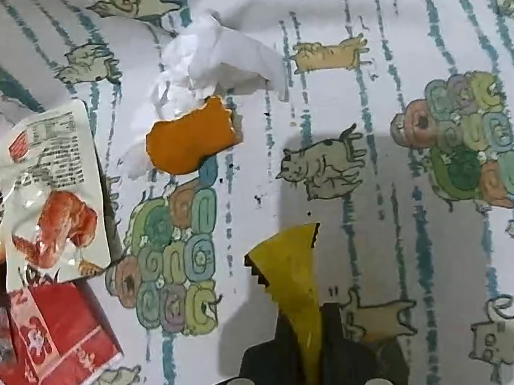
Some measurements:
In the image, which direction should the white tissue be nudged to increase its distance from the yellow wrapper, left or right?
left

Suppose an object were set at the exact midpoint of the yellow wrapper and the white tissue. Would it show up right of the yellow wrapper in the image?
no

